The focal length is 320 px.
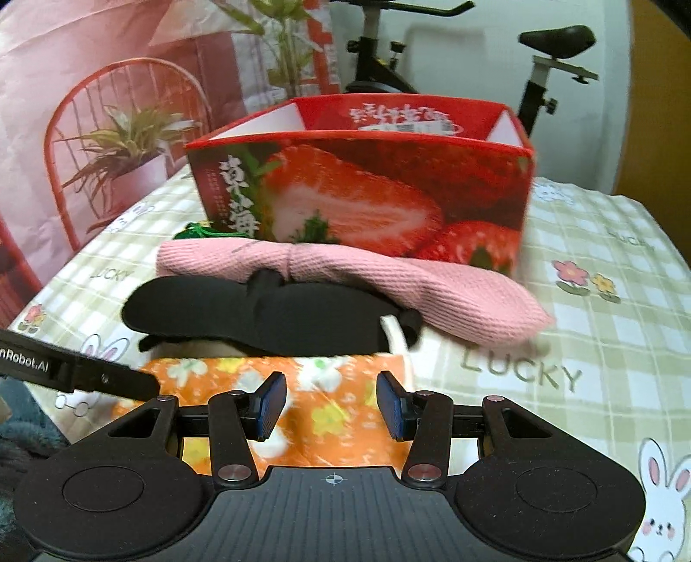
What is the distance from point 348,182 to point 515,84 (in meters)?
1.166

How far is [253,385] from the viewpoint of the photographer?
0.635 ft

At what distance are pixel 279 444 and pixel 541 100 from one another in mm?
1039

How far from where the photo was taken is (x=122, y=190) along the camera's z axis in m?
0.571

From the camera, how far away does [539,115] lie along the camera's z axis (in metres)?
0.867

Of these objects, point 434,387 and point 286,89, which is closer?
point 434,387

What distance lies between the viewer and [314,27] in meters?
0.737

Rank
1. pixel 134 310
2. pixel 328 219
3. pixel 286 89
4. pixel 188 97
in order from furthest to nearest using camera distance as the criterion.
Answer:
1. pixel 286 89
2. pixel 188 97
3. pixel 328 219
4. pixel 134 310

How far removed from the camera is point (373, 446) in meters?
0.158

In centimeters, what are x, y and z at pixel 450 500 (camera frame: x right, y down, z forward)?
(2.1, 3.5, 4.7)

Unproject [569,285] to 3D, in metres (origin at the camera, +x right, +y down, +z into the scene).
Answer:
(0.227, -0.015, 0.245)

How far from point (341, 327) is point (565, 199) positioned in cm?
41.5

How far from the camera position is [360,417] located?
0.560 ft

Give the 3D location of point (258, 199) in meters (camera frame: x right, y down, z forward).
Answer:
(-0.067, -0.094, 0.281)

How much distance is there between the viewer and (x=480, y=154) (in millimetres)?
175

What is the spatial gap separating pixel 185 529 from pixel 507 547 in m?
0.051

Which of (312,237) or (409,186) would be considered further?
(312,237)

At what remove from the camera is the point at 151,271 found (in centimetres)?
35.2

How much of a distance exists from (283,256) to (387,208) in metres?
0.092

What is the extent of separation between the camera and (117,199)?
1.868ft

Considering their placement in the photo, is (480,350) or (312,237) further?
(312,237)

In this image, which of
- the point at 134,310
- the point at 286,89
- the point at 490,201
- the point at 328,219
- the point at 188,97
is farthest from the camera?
the point at 286,89

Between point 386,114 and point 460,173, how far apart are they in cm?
25.2
